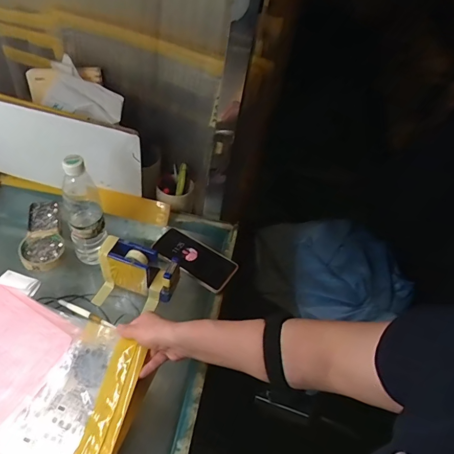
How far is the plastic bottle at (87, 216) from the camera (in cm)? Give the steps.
Opposite edges: (67, 155), (95, 265)
Actual size parallel to the image plane ≈ 19.9 cm
Size in the image = sqrt((95 - 67)^2 + (265 - 155)^2) = 114 px
Focal length ≈ 390 px
Distance from the camera = focal length * actual size / size in the image = 390 * 19.9 / 114 = 68.1 cm
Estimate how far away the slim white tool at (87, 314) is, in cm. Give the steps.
Opposite edges: (57, 301), (115, 327)
Actual size parallel to the image plane ≈ 10.6 cm
Size in the image = sqrt((115 - 57)^2 + (327 - 301)^2) = 64 px
Distance from the camera = focal length * actual size / size in the image = 390 * 10.6 / 64 = 64.6 cm
